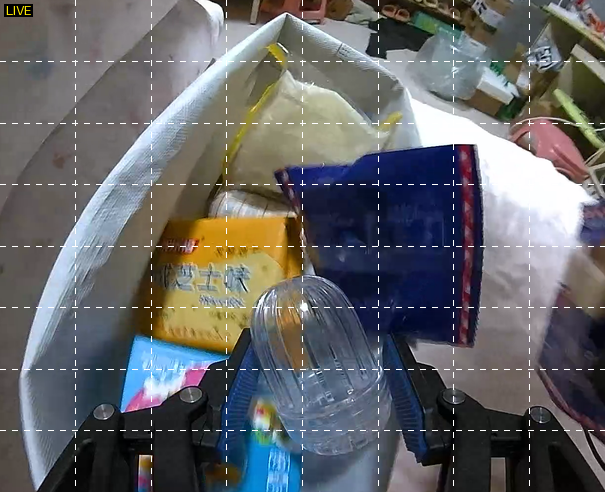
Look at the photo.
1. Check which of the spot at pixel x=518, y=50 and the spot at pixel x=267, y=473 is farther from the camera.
spot at pixel x=518, y=50
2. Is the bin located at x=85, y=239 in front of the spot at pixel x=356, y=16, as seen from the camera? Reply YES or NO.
YES
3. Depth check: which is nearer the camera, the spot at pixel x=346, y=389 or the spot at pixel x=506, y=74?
spot at pixel x=346, y=389
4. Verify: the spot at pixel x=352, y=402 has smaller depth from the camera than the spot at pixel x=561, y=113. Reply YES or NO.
YES
